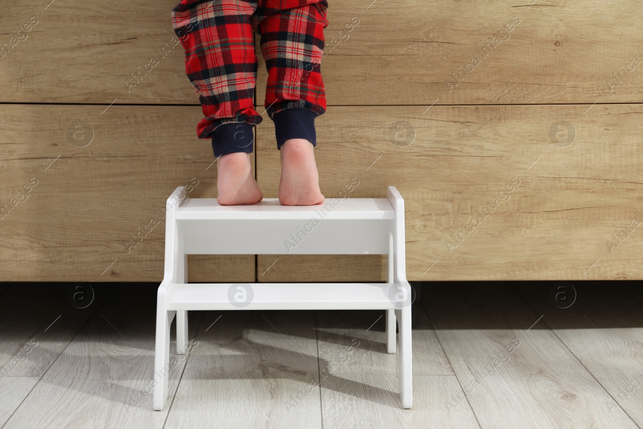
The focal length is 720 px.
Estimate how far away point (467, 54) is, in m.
1.147
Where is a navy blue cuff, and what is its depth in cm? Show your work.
Location: (294, 125)
Edge pixels: (275, 126), (314, 125)
Size in pixels = √((314 - 275)² + (126 - 125)²) = 39 px
Actual size ≈ 5.8 cm
Depth = focal length × actual size / size in pixels = 720 × 5.8 / 39 = 107.1 cm
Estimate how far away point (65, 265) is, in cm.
118.6
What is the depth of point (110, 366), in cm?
113.3
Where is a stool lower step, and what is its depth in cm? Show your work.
Location: (288, 295)
Edge pixels: (168, 297), (410, 291)
Size in pixels = √((410 - 168)² + (297 - 291)²) = 242 px
Actual size ≈ 34.3 cm
Depth = focal length × actual size / size in pixels = 720 × 34.3 / 242 = 102.0 cm
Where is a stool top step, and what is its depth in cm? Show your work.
Location: (287, 212)
Edge pixels: (175, 212), (393, 210)
Size in pixels = √((393 - 175)² + (212 - 210)²) = 218 px
Actual size ≈ 32.0 cm
Depth = focal length × actual size / size in pixels = 720 × 32.0 / 218 = 105.7 cm
